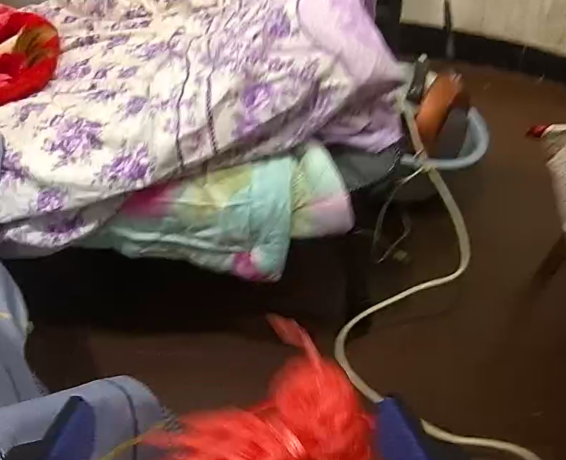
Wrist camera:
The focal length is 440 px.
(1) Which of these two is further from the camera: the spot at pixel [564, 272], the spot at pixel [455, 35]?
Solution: the spot at pixel [455, 35]
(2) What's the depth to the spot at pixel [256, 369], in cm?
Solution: 62.1 cm
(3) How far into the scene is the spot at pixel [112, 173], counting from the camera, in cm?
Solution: 40.4 cm
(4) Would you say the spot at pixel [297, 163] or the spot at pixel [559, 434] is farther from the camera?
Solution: the spot at pixel [559, 434]
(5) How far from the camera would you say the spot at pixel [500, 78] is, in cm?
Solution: 133.6 cm
